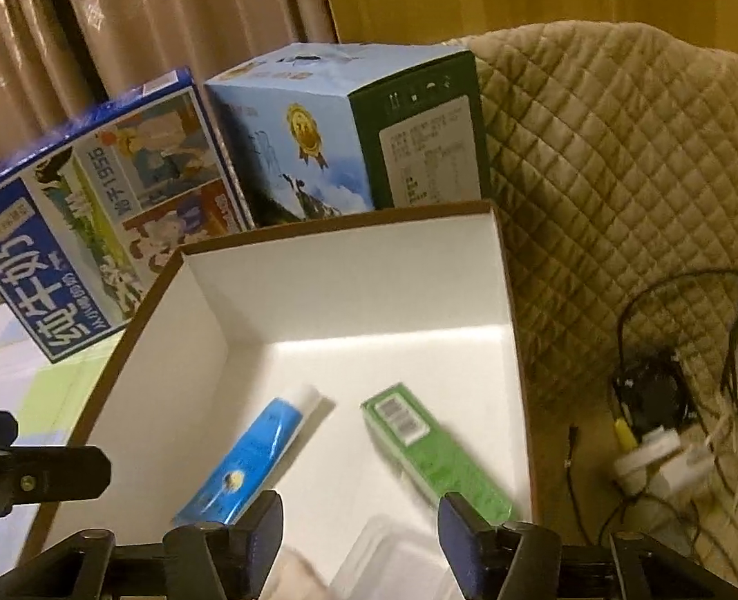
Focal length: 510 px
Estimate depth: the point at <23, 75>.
1191 mm.
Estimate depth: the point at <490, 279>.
388 mm.
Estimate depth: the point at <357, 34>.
501 mm.
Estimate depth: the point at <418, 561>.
276 mm.
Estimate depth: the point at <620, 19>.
468 mm.
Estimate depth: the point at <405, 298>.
409 mm.
